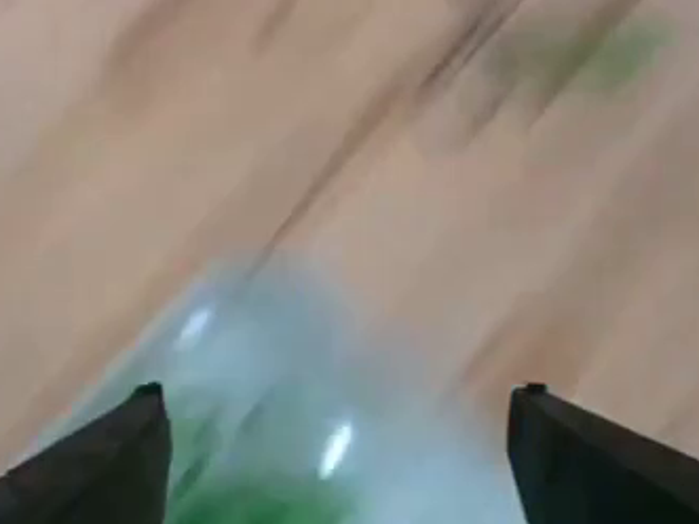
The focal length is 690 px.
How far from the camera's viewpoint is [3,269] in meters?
0.27

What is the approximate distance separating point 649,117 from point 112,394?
27.5 cm

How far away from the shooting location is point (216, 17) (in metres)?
0.31

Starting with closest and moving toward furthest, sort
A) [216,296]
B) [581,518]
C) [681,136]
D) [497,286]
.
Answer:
[581,518] < [216,296] < [497,286] < [681,136]

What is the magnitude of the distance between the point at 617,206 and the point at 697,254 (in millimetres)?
43

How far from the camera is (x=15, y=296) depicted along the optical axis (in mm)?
272

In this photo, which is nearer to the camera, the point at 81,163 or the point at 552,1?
the point at 81,163

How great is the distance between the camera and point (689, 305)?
32.3 cm

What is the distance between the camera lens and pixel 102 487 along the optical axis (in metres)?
0.07

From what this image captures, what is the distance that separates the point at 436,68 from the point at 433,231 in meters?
0.08

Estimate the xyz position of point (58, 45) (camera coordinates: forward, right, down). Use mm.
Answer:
(297, -130, -97)

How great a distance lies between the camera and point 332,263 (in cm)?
29.9

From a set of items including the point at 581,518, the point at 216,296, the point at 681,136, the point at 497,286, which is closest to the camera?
the point at 581,518

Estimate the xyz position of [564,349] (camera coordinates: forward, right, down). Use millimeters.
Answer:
(309, 94, 39)

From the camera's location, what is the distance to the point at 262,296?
0.952 ft

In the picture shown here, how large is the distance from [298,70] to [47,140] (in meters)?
0.12

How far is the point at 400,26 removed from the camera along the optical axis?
328mm

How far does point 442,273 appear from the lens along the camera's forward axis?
0.31 meters

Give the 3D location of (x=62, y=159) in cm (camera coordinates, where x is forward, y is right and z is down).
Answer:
(28.7, -12.4, -4.4)

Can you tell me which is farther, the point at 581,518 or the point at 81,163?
the point at 81,163

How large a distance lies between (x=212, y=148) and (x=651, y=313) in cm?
20.9

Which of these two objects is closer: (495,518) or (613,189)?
(495,518)

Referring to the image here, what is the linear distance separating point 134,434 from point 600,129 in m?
0.30
